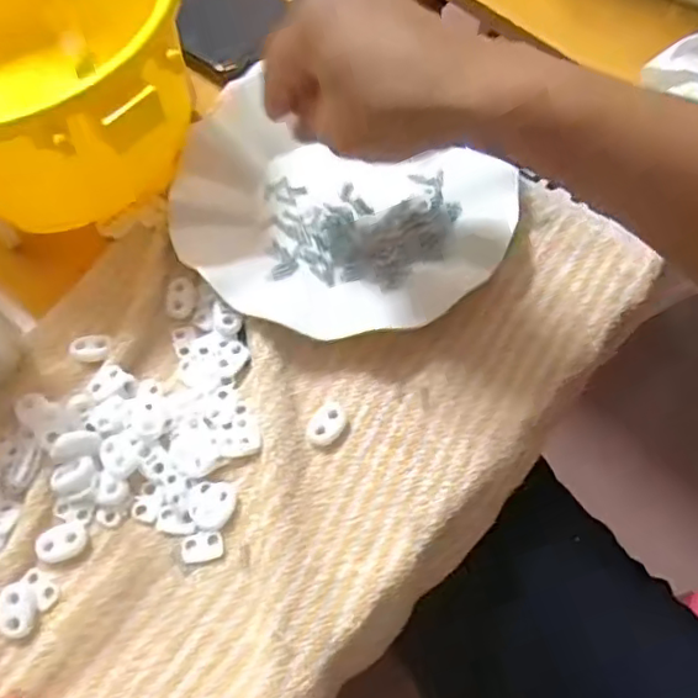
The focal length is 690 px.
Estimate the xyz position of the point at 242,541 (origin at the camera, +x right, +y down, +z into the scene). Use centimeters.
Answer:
(-4.9, 8.9, 31.6)

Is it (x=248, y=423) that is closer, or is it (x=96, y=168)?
(x=248, y=423)

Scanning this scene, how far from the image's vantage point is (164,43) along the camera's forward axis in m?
0.32

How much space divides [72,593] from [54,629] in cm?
1.6

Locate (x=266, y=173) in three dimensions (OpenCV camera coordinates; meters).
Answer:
(-0.048, -0.104, 0.406)

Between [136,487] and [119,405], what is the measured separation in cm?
4.1

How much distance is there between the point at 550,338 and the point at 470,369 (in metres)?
0.05

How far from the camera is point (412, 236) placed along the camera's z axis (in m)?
0.38

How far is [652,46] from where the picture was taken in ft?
1.64

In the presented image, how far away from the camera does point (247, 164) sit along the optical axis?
0.41 m

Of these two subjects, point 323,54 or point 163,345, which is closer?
point 323,54

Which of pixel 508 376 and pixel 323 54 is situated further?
pixel 508 376

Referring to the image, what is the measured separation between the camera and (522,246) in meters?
0.39

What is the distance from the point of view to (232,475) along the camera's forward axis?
32.9cm

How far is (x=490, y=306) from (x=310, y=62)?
6.24 inches

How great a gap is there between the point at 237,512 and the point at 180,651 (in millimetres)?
63

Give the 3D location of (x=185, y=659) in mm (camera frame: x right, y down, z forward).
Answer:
(-71, 134, 297)

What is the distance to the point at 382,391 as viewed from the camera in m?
0.35

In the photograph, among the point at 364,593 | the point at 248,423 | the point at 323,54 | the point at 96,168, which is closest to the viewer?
the point at 323,54

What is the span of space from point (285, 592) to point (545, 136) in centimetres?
21.4

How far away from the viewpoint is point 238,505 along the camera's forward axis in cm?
32.4

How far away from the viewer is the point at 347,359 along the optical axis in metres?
0.35

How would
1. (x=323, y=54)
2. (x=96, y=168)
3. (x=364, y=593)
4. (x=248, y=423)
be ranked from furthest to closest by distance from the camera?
(x=96, y=168)
(x=248, y=423)
(x=364, y=593)
(x=323, y=54)
